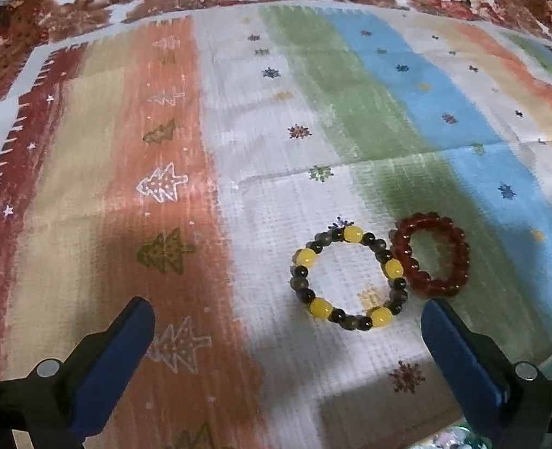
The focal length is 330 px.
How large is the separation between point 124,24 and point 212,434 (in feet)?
2.043

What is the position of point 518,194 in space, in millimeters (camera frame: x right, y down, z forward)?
(251, -28, 276)

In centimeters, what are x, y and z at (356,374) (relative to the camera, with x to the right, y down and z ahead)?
(4.8, 9.1, 18.2)

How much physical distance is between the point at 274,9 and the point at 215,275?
0.492 metres

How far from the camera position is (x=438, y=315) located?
3.76 inches

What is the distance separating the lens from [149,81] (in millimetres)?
355

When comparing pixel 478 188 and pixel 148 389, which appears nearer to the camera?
pixel 148 389

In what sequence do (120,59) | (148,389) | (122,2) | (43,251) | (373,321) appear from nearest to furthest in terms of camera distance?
(148,389) < (373,321) < (43,251) < (120,59) < (122,2)

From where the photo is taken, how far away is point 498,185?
0.281 meters

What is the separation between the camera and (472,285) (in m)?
0.221

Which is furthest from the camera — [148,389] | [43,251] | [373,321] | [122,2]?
[122,2]

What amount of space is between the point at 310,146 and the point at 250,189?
78mm

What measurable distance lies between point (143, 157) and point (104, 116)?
9.8cm

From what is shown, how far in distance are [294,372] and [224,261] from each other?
8.9 centimetres

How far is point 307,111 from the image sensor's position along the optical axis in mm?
331

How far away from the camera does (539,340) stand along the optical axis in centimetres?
18.8

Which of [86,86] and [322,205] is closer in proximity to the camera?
[322,205]

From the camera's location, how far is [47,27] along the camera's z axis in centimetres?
47.1

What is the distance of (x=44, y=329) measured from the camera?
18.4cm

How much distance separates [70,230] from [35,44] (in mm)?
500

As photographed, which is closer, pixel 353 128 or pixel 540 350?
pixel 540 350

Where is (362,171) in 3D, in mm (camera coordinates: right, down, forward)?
(76, -47, 284)

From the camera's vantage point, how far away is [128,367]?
0.086 meters
